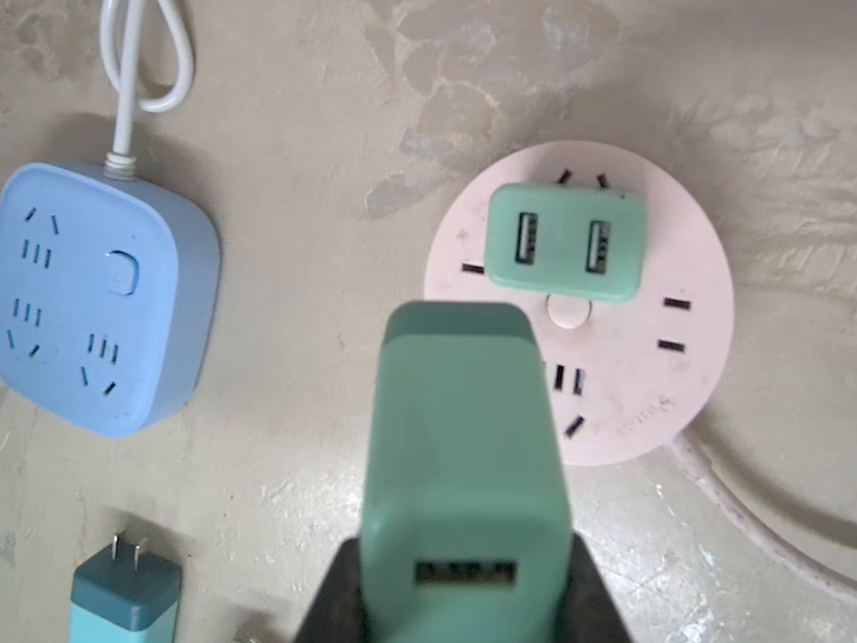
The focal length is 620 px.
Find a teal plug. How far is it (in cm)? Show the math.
Pixel: (463, 490)
Endpoints: (363, 514), (569, 514)
Size in pixels = 569 - 363 = 206 px
Actual size ~ 2.6 cm
Depth = focal length * actual size / size in pixels = 620 * 2.6 / 206 = 7.8 cm
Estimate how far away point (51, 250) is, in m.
0.262
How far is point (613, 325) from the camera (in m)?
0.202
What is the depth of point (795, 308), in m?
0.211
